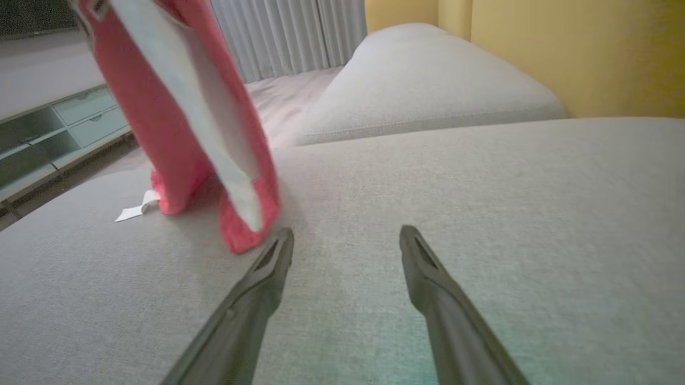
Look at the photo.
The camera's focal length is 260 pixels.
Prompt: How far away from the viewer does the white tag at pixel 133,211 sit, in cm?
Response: Roughly 30.9 cm.

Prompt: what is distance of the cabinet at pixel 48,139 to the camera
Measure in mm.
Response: Roughly 1499 mm.

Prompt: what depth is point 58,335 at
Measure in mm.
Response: Roughly 187 mm.

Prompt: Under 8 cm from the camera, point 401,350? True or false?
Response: False.

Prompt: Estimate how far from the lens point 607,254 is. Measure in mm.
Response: Roughly 152 mm.

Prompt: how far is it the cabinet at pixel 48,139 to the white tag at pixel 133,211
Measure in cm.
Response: Roughly 198.5 cm.

